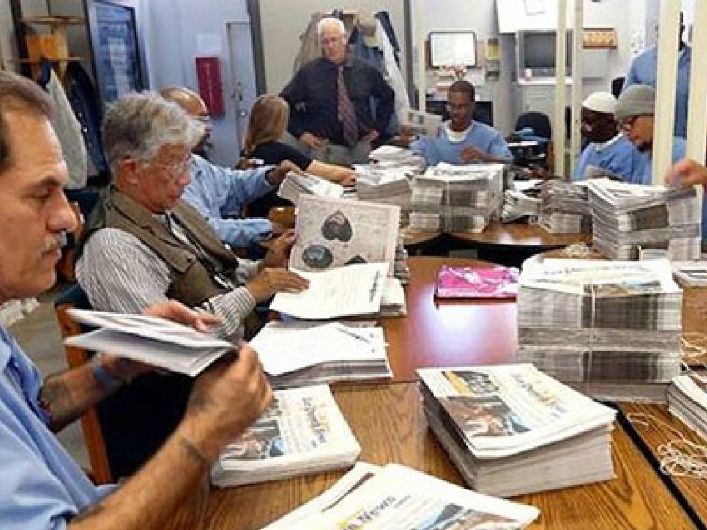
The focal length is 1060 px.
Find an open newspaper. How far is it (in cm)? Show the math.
Pixel: (150, 340)
Opposite edges: (68, 314), (232, 352)
Apparent span = √((232 − 68)² + (352 − 314)²) = 168 px
True span ≈ 26.2 cm
Depth = focal length × true span ÷ apparent span = 1060 × 26.2 ÷ 168 = 165.3 cm
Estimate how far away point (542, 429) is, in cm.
181.1
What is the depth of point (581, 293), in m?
2.074
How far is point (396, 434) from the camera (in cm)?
201.2
